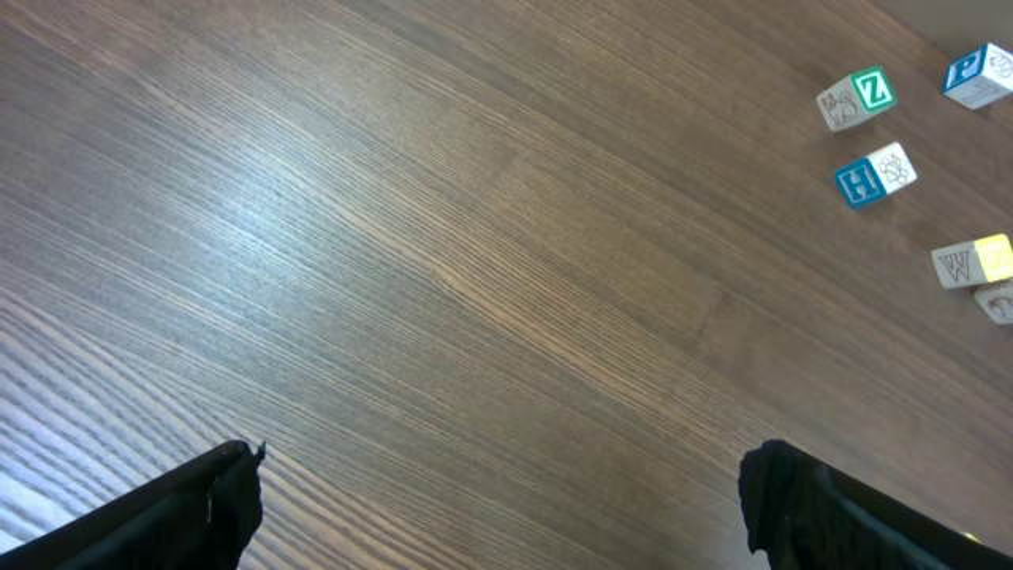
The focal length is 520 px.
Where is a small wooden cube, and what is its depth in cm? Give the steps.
Position in the image: (860, 95)
Edges: (845, 77), (865, 118)
Apparent size = sqrt((865 - 845)**2 + (118 - 77)**2) = 46 px
Real size ~ 3.2 cm
Depth = focal length * real size / apparent size = 520 * 3.2 / 46 = 36.2 cm
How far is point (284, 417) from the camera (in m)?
0.276
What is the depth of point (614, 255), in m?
0.329
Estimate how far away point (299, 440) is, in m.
0.275
